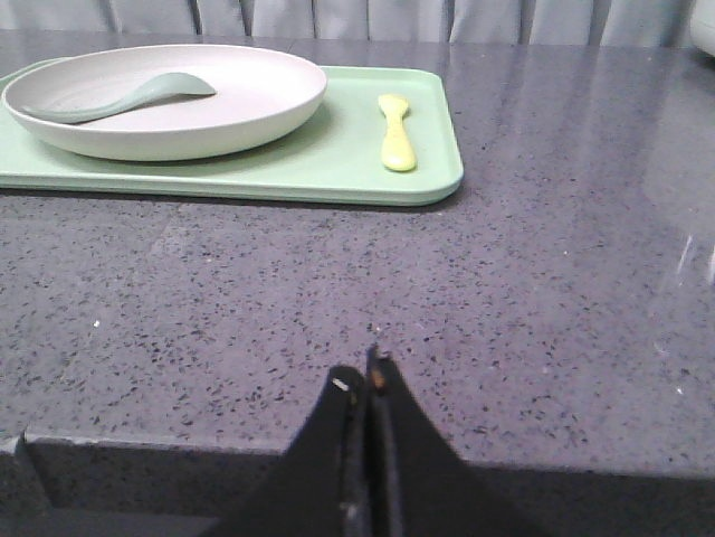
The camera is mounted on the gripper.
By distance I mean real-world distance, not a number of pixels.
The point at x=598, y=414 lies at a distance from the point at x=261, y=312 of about 13 centimetres.
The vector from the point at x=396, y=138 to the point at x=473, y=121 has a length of 9 centimetres.
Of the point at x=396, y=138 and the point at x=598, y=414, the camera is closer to the point at x=598, y=414.
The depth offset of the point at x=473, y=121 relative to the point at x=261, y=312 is 21 centimetres.
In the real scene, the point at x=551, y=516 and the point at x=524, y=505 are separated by 1 centimetre, point to point.
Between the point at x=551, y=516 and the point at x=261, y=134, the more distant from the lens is the point at x=261, y=134.
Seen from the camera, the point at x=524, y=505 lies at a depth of 18 centimetres.
